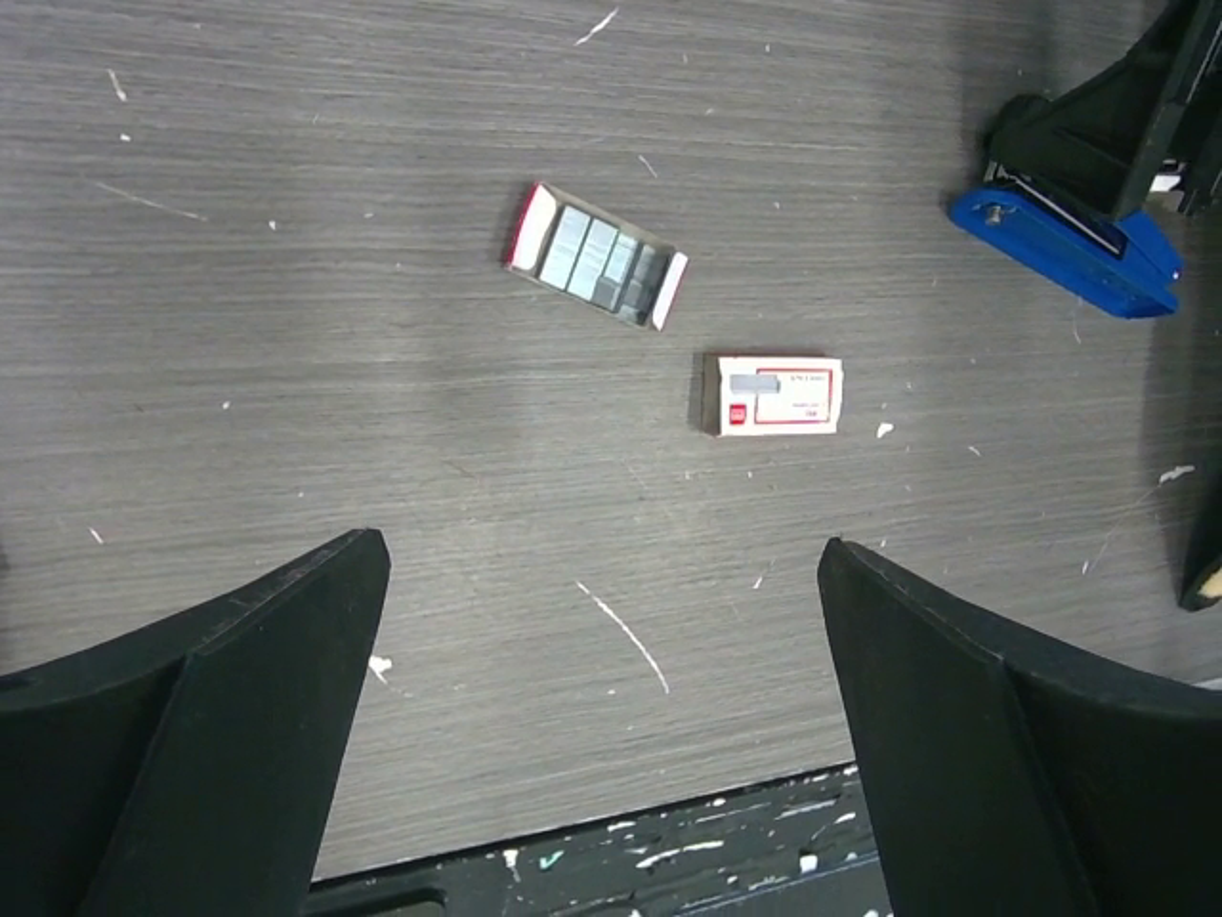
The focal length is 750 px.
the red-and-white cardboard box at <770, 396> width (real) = 36 mm
